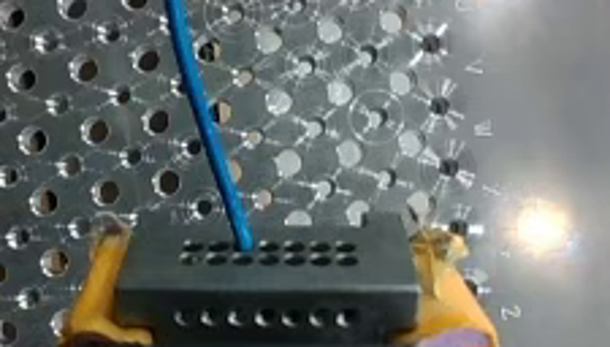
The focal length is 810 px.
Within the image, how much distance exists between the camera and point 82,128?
268 mm

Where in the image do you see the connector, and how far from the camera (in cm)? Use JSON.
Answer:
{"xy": [264, 296], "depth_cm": 11.6}

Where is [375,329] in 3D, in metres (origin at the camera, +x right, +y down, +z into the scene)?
(0.010, 0.023, 0.119)

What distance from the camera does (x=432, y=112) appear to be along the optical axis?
28.5 centimetres

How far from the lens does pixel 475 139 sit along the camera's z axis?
11.22 inches

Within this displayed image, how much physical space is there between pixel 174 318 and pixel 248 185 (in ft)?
0.53

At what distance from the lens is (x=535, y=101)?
287 mm

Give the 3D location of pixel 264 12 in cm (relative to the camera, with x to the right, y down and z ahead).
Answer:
(-1.4, -5.3, 27.5)

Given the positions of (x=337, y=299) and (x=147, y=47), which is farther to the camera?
(x=147, y=47)

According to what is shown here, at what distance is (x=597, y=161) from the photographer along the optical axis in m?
0.29

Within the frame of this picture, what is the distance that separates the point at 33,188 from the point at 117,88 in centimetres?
4.3

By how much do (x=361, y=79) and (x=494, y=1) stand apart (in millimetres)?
53

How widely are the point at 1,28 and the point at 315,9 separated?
0.339ft

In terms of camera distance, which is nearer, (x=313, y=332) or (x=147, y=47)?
(x=313, y=332)

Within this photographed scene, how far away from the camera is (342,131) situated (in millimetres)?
283

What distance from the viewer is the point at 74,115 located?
26.7 cm

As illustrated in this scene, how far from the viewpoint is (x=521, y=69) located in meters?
0.29
